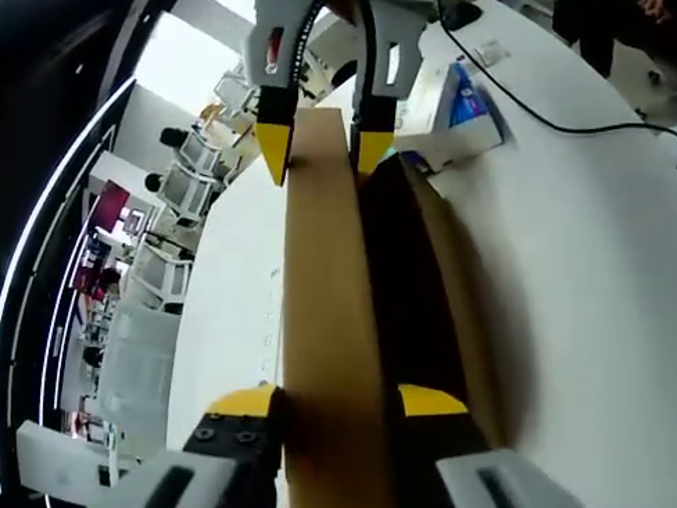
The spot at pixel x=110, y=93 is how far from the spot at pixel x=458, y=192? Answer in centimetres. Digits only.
569.1

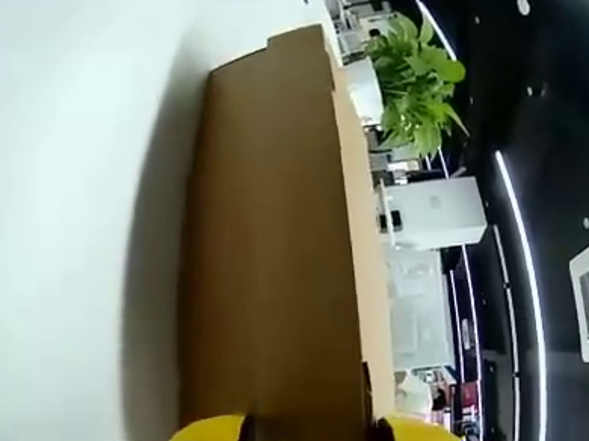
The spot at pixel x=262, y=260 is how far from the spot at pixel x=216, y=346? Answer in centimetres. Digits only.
4.5

